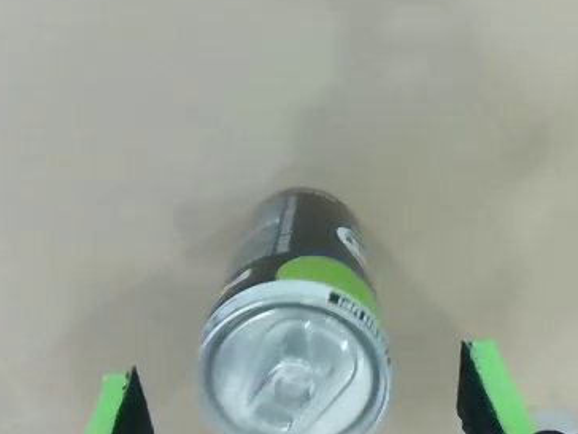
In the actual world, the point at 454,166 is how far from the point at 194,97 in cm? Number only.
13.0
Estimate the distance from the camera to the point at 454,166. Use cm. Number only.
27.0
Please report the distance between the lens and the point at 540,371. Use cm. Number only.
29.5
